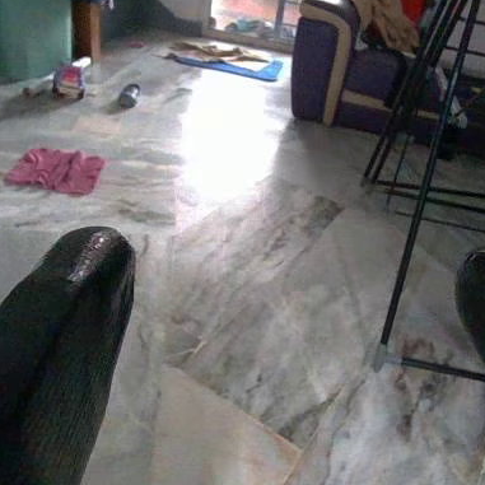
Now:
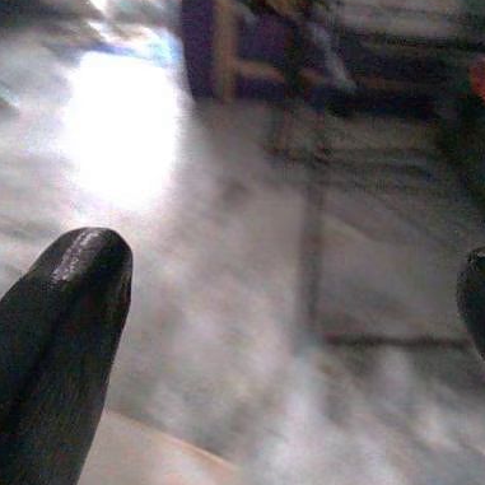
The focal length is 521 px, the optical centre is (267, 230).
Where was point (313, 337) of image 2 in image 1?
[392, 355]
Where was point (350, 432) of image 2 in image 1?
[418, 448]
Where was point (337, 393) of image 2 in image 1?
[410, 410]
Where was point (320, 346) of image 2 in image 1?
[397, 364]
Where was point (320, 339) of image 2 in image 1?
[398, 357]
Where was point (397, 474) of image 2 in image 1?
out of view
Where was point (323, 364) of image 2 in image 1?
[399, 381]
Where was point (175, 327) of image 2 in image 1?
[264, 322]
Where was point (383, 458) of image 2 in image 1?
[448, 480]
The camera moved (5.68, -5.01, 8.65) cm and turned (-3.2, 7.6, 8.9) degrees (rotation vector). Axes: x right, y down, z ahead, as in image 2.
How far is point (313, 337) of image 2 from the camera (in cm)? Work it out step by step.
In image 1: (392, 355)
Lens distortion: small
Corrected for the turn = (392, 355) rotated by (3.2, -7.6, -8.9) degrees = (335, 307)
Disparity in y = 307 − 337 = -30 px
Pixels from centre = 307 − 230 = 77 px
Depth = (focal length × move down − pixels from centre × move ahead) / disparity = (521 × (-5.01) − 77 × 8.65) / (-30) = (-2610.21 − 666.05) / (-30) = -3276.26 / (-30) = 109.2 cm
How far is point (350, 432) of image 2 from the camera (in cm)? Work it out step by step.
In image 1: (418, 448)
Lens distortion: small
Corrected for the turn = (418, 448) rotated by (3.2, -7.6, -8.9) degrees = (371, 389)
Disparity in y = 389 − 432 = -43 px
Pixels from centre = 389 − 230 = 159 px
Depth = (focal length × move down − pixels from centre × move ahead) / disparity = (521 × (-5.01) − 159 × 8.65) / (-43) = (-2610.21 − 1375.35) / (-43) = -3985.56 / (-43) = 92.7 cm
